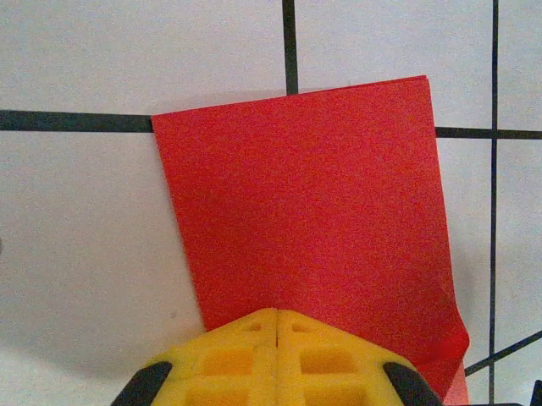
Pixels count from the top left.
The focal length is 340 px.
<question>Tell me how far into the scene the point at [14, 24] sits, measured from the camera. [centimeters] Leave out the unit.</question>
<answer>6.5</answer>
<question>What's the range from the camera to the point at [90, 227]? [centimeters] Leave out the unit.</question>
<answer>7.3</answer>
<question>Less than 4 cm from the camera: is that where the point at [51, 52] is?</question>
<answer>Nope.</answer>
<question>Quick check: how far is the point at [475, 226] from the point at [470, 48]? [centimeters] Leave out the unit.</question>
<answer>7.1</answer>
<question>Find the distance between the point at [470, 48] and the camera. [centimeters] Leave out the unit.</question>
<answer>13.0</answer>
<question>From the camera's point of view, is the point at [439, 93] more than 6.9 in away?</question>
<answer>Nope.</answer>
